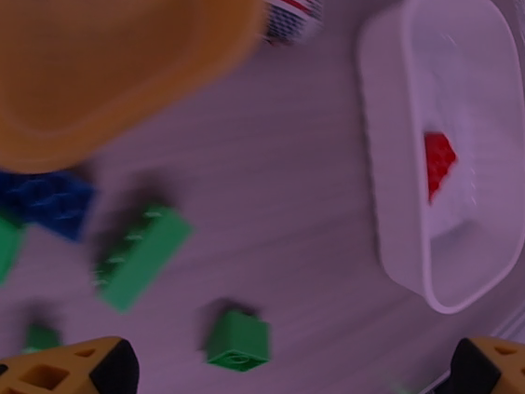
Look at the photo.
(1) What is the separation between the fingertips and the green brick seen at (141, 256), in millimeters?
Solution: about 125 mm
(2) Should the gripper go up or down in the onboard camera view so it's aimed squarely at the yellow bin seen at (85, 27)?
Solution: up
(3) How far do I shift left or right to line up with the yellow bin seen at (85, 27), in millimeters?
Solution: left by 113 mm
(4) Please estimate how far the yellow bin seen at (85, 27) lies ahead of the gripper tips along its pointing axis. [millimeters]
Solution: about 150 mm
